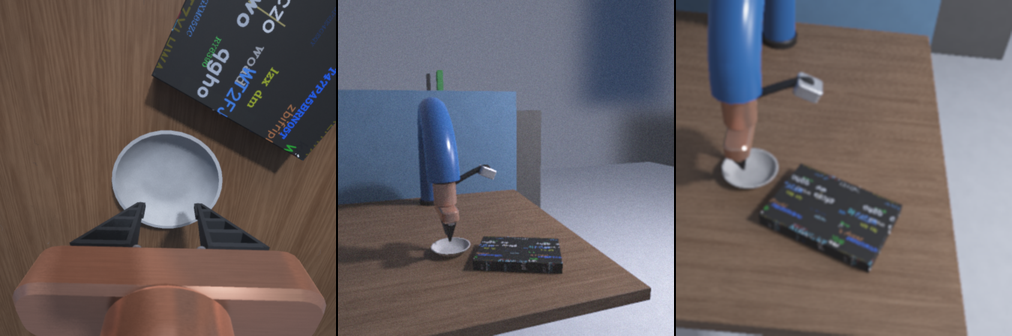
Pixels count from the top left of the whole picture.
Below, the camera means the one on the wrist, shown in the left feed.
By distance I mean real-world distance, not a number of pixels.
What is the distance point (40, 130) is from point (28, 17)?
0.283 feet

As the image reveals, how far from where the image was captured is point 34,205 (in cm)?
22.8

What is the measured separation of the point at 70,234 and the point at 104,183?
3.18 inches

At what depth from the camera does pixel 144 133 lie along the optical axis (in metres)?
0.194

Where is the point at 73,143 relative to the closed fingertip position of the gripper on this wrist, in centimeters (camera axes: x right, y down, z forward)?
(-8.9, -5.3, 2.4)

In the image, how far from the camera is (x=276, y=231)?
0.235m

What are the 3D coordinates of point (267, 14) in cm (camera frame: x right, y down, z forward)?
(6.3, -9.7, 13.5)

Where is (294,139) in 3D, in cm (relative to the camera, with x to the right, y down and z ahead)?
(9.9, -2.2, 16.8)

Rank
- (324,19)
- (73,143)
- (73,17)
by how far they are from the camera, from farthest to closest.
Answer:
1. (73,143)
2. (73,17)
3. (324,19)

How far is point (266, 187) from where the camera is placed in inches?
8.41

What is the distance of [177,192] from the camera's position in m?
0.213

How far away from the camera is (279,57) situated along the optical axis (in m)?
0.145

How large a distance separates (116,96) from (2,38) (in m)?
0.094

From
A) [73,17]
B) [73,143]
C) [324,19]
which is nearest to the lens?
[324,19]

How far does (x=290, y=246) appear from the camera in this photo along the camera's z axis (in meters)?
0.244

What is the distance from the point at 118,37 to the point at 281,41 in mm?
116

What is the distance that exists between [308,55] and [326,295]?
294 millimetres

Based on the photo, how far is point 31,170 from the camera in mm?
211

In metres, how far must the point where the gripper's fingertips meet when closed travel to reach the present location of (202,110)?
0.085

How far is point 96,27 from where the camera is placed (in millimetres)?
161

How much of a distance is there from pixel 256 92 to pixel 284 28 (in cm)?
4.1

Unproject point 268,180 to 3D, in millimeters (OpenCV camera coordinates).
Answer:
(99, 12, 210)

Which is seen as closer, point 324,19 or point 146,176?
point 324,19

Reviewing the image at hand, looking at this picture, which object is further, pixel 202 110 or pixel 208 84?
pixel 202 110

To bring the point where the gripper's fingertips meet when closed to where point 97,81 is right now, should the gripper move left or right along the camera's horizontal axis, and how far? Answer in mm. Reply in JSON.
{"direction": "left", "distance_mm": 60}

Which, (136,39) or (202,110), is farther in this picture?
(202,110)

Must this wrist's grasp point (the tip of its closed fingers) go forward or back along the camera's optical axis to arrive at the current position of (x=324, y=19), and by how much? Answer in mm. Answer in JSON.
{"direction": "back", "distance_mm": 39}
